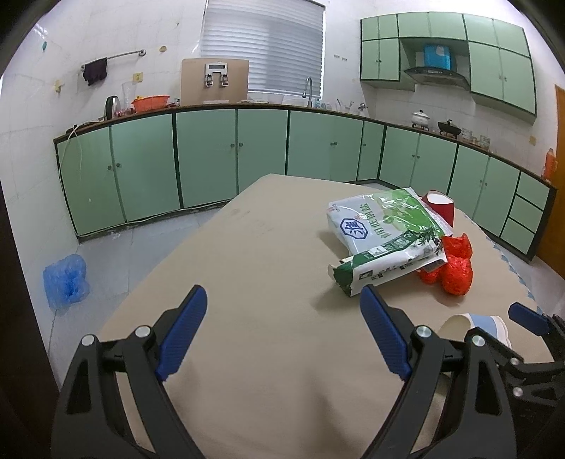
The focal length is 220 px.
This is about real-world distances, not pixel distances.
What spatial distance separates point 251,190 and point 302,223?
0.187 metres

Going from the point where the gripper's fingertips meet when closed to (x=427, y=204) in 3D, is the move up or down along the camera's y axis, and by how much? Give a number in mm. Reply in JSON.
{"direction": "up", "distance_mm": 78}

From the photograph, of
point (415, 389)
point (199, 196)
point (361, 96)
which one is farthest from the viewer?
point (361, 96)

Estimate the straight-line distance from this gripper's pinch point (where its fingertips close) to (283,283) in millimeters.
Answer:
99

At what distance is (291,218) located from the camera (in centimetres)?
36.1

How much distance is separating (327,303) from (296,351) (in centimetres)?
6.3

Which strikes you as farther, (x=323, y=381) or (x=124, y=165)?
(x=124, y=165)

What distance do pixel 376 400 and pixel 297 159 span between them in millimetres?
1819

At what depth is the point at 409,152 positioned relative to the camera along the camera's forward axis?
202.0cm

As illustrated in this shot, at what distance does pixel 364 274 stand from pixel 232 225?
8.70 inches

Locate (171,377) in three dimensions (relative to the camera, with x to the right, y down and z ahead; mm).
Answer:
(-87, 112, 123)

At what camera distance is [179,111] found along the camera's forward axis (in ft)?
3.688

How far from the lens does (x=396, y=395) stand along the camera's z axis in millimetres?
114

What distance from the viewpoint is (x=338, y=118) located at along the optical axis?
5.867 ft

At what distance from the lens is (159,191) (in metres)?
1.297

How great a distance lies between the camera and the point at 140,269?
94.7 centimetres

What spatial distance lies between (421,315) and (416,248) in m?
0.072

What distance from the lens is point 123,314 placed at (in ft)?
0.546

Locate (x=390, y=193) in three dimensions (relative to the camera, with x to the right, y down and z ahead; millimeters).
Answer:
(165, -61, 310)

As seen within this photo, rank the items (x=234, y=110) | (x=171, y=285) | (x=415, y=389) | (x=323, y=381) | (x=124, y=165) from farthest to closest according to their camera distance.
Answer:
(x=234, y=110), (x=124, y=165), (x=171, y=285), (x=323, y=381), (x=415, y=389)

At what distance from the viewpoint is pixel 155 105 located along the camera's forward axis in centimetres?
100.9

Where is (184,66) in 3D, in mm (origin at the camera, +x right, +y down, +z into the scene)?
(-739, -1224, 1128)

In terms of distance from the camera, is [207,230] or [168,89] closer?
[207,230]

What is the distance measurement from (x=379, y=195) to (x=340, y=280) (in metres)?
0.179

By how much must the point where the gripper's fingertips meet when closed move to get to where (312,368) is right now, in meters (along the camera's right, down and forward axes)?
(0.021, 0.070, 0.012)

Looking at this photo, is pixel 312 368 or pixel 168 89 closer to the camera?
pixel 312 368

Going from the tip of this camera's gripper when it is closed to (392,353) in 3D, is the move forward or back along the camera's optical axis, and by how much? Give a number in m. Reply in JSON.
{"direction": "back", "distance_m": 0.060}
